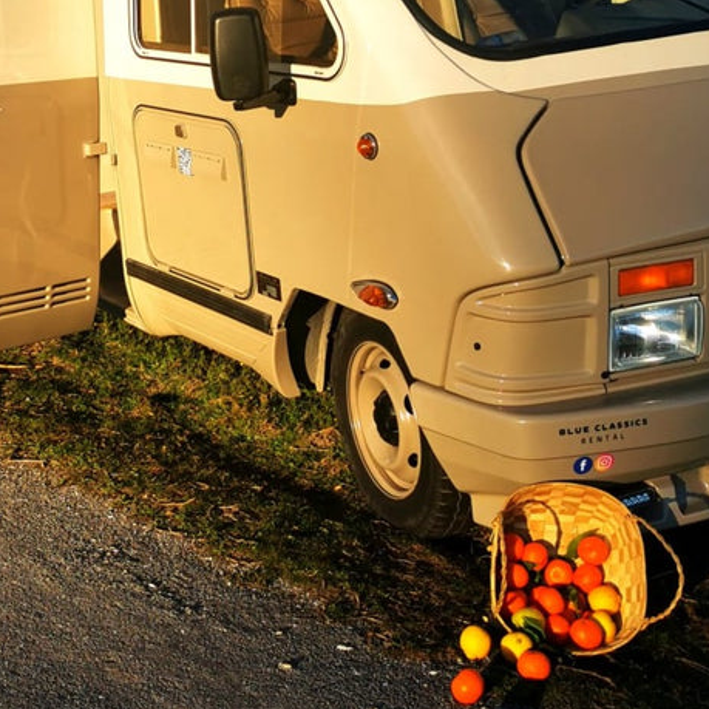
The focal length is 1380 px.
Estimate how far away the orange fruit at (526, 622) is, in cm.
405.1
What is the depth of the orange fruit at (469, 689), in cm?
377.5
